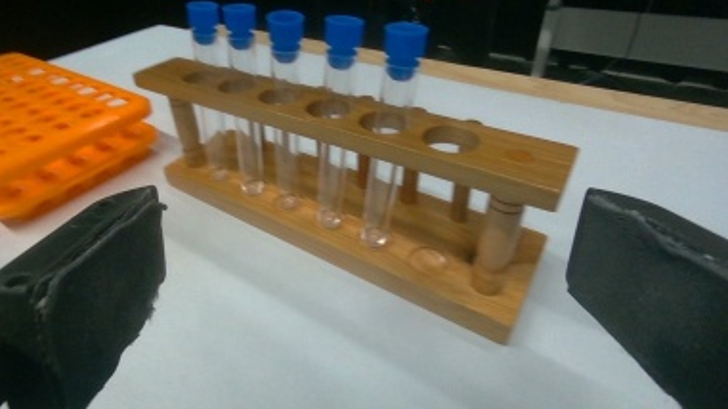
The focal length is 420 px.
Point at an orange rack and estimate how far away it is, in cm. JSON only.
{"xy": [31, 130], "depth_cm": 28.2}
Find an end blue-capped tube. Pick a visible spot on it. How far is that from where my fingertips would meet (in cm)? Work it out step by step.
Where the fingertips would meet: at (355, 203), depth ≈ 11.2 cm
End blue-capped tube: at (406, 33), depth ≈ 15.6 cm
Forward = object depth − fingertip depth = 15.6 − 11.2 = 4.4 cm
Right of the fingertips ≈ 2.3 cm
Down from the fingertips ≈ -6.2 cm
Distance = √(forward² + right² + down²) = √(4.4² + 2.3² + (-6.2)²) = 7.9 cm
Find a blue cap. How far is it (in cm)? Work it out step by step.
Location: (344, 25)
Edge pixels: (344, 16), (344, 67)
Size in the image = 67 − 16 = 51 px
True size ≈ 2.1 cm
Distance from the camera = focal length × true size ÷ size in the image = 420 × 2.1 ÷ 51 = 17.3 cm
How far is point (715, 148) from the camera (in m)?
0.299
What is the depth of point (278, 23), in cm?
18.3
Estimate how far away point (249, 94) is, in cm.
21.7
